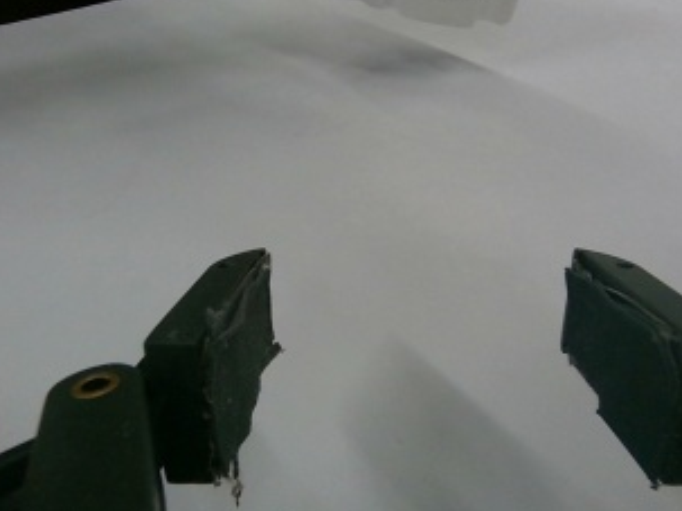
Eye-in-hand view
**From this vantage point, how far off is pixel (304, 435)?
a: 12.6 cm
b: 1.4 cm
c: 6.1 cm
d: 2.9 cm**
a

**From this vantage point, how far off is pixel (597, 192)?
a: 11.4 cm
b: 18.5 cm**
b

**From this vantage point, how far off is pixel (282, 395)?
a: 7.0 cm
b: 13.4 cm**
b

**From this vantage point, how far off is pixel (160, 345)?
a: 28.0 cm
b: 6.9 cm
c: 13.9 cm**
b

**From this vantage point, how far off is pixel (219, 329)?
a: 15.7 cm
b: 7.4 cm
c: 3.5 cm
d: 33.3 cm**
b

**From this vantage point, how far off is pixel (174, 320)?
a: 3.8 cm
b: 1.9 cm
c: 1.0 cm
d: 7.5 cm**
d

